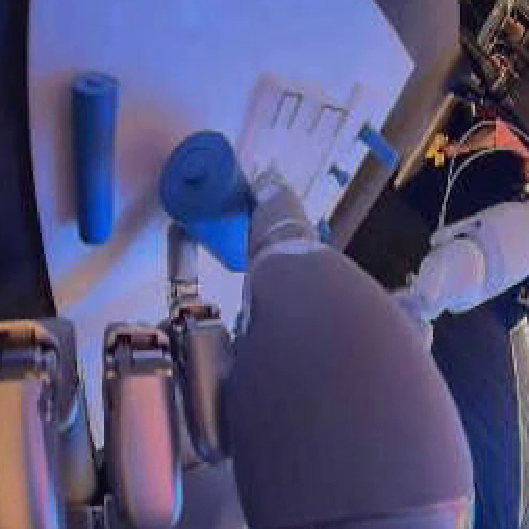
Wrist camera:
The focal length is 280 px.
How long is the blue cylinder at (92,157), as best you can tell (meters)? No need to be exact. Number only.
0.05
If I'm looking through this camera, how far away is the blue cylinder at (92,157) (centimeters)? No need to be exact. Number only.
7
